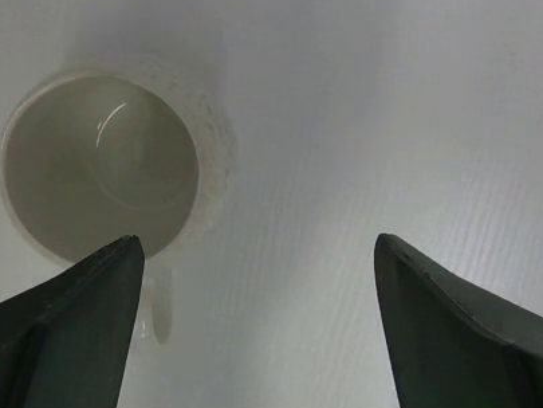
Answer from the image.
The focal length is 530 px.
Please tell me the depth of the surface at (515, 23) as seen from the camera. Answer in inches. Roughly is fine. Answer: 10in
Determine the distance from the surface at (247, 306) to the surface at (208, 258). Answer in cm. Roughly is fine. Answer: 3cm
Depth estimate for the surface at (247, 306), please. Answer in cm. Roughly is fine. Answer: 29cm
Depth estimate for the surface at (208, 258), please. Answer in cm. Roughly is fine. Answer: 28cm
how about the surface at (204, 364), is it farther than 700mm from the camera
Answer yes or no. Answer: No
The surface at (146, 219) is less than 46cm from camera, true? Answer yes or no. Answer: Yes
